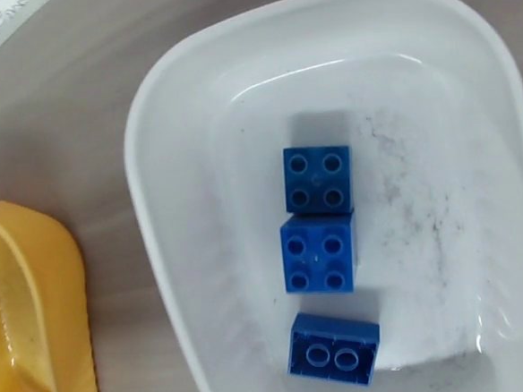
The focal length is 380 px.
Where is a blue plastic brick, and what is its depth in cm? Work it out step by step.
Location: (330, 348)
Opposite edges: (290, 343), (374, 355)
Apparent span = sqrt((374 - 290)^2 + (355 - 343)^2) = 85 px
Real span: about 4.6 cm
Distance from the camera = focal length * real span / apparent span = 380 * 4.6 / 85 = 20.6 cm
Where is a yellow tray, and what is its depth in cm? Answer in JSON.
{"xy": [27, 312], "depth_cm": 27.4}
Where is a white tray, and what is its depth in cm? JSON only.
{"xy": [387, 68], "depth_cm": 16.9}
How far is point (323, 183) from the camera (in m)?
0.171
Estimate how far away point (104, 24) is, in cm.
19.1
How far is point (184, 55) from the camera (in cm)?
13.0
